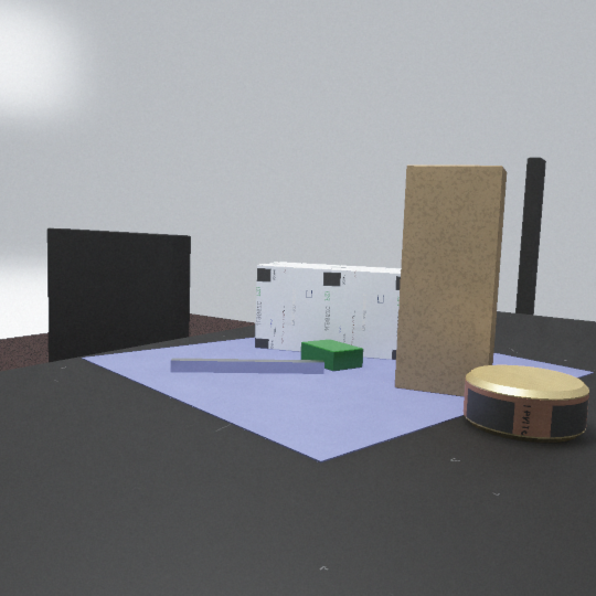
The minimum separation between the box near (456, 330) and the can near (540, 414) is 1.9 cm.
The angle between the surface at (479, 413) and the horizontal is 90 degrees.
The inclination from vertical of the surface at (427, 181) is 0 degrees.
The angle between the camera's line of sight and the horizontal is 7 degrees.
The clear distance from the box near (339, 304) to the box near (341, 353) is 1.3 cm.
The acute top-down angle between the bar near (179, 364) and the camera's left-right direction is 4 degrees.
